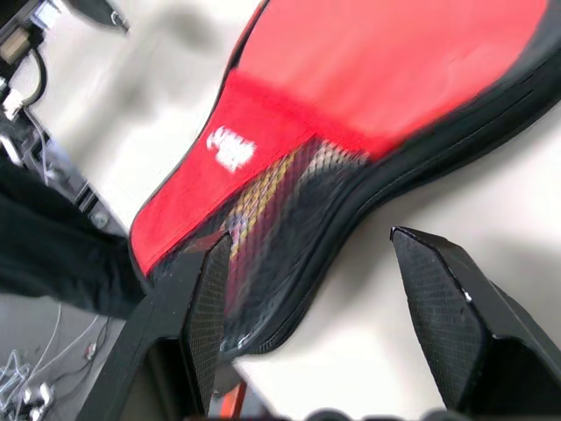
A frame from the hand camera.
### From this vantage point, how far off is the spot at pixel x=198, y=190?
0.186 m or so.

### Are the camera and the spot at pixel x=175, y=378 separated by more than 0.1 m? True or false?
false

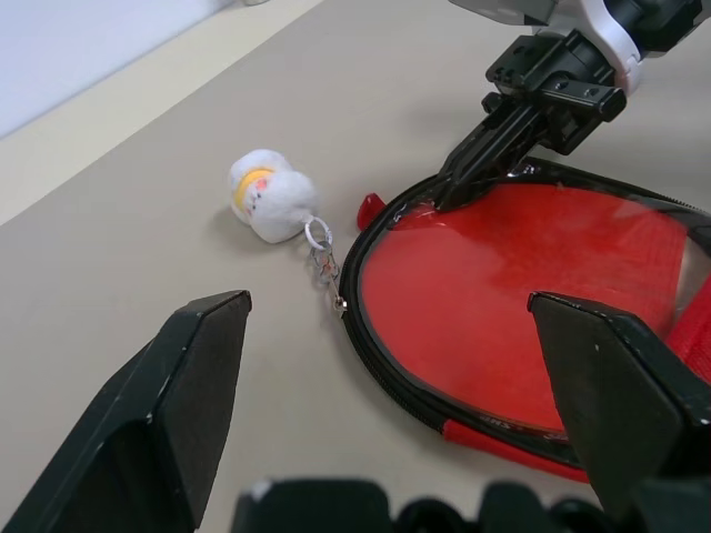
### From this vantage point, how far off is the spot at pixel x=397, y=283?
0.231 m or so.

### Are the camera and the spot at pixel x=189, y=96 separated by more than 0.3 m? True or false?
true

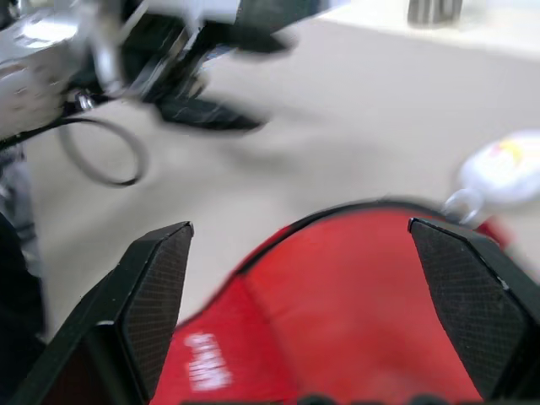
### From this vantage point, how far off is the spot at pixel x=494, y=366?
0.065 m or so.

### Are the camera and the spot at pixel x=43, y=103 separated by more than 0.6 m? True or false?
false

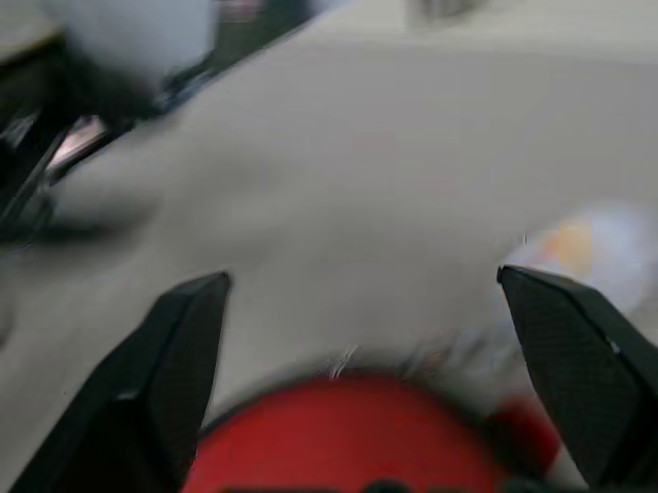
### From this vantage point, how far off is the spot at pixel x=558, y=401?
0.078 m or so.

### Are the camera and the spot at pixel x=207, y=386 separated by more than 0.15 m? True or false?
false

